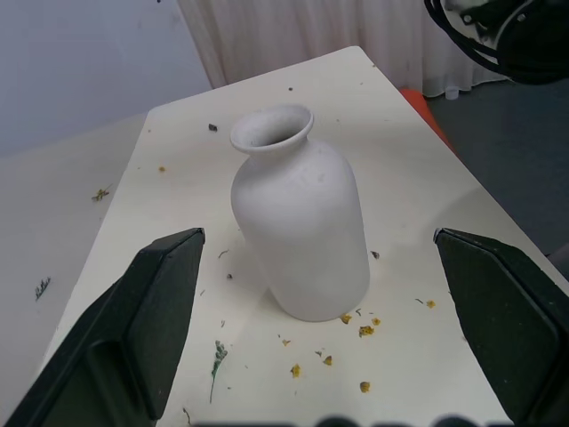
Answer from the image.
Q1. Could you work out the distance between the surface at [105, 226] and the surface at [76, 328], in centimeters? Format: JSON
A1. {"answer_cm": 37.7}

Q2. What's the range from the camera to the surface at [105, 226], in centimeters? Format: JSON
A2. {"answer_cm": 39.8}

Q3. does the surface at [271, 302] exceed 11 centimetres in distance from the camera
Format: JSON
A3. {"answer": true}

Q4. depth from camera for the surface at [351, 24]
[centimeters] Format: JSON
A4. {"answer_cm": 142.6}

Q5. The surface at [230, 299] is further than the surface at [76, 328] by how much, in centimeters? Format: JSON
A5. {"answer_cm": 21.5}

